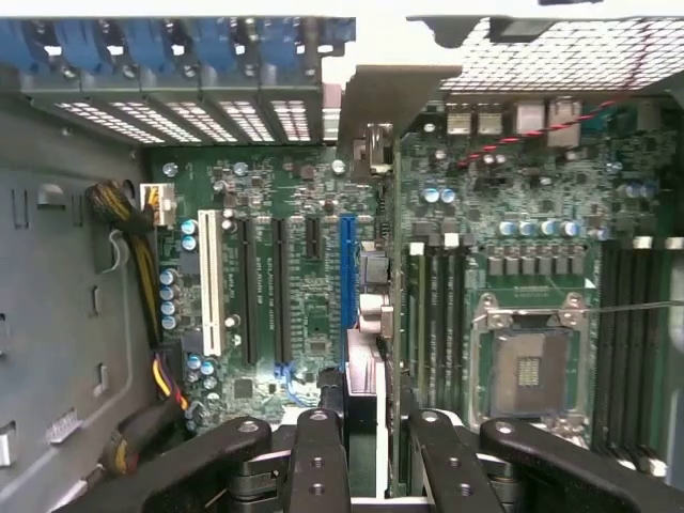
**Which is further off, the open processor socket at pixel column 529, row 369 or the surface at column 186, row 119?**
The open processor socket at pixel column 529, row 369

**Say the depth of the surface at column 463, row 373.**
Roughly 0.266 m

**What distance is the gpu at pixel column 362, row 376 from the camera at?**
Roughly 0.126 m

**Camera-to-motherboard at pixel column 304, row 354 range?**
Roughly 0.263 m

